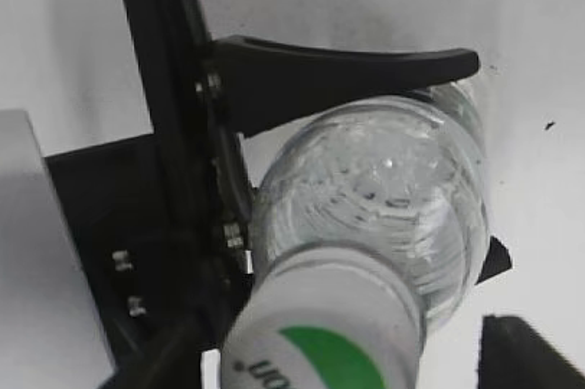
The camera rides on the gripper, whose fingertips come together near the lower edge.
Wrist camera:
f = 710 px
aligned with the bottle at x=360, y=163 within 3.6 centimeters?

Yes.

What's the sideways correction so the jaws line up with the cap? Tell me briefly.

My estimate is 0.3 centimeters left.

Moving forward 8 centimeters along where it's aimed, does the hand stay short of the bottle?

No.

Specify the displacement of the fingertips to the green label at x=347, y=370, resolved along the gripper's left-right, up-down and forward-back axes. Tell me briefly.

Go 0.1 centimeters right, 0.7 centimeters up and 1.0 centimeters back.

